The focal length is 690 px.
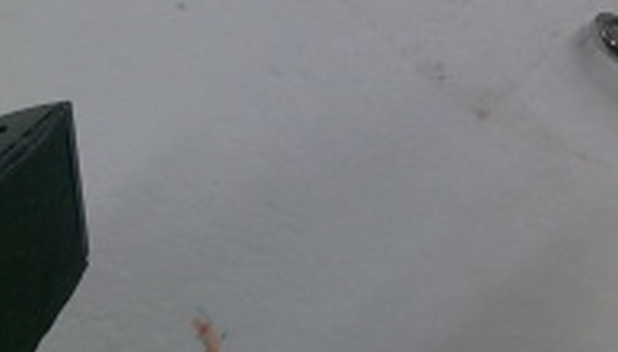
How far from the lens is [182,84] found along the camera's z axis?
7.26 inches

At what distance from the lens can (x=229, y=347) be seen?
158mm

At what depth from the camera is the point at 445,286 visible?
0.541ft

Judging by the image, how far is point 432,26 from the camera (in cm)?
19.5

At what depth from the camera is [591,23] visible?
0.649 ft

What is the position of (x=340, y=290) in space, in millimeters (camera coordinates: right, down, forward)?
(7, 26, 164)

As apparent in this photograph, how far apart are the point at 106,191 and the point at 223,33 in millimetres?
55

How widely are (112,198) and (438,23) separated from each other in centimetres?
10.2

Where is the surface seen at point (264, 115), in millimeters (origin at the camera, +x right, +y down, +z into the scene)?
(-12, -16, 181)

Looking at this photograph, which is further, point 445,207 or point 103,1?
point 103,1

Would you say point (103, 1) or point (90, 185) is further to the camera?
point (103, 1)

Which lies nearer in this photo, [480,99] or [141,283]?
[141,283]

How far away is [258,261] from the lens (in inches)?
6.53

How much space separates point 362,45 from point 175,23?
0.053 m

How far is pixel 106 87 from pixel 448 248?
0.098 meters

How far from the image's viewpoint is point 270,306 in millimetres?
162

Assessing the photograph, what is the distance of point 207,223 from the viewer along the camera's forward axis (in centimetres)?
16.9

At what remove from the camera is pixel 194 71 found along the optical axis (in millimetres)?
186

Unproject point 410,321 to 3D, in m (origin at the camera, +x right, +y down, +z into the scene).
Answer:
(0.023, 0.033, 0.162)

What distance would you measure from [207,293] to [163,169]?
3.3cm

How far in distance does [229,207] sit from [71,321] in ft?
0.143
